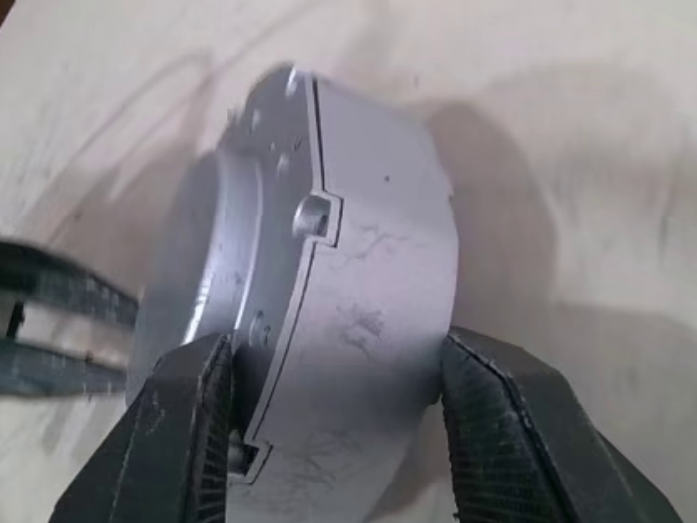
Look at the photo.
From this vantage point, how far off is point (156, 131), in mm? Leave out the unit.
268

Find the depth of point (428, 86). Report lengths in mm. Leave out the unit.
176

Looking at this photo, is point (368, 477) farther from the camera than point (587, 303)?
No.

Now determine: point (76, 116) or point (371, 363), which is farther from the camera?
point (76, 116)

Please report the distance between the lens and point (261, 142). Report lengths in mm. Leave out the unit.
116

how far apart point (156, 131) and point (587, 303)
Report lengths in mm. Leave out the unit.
198

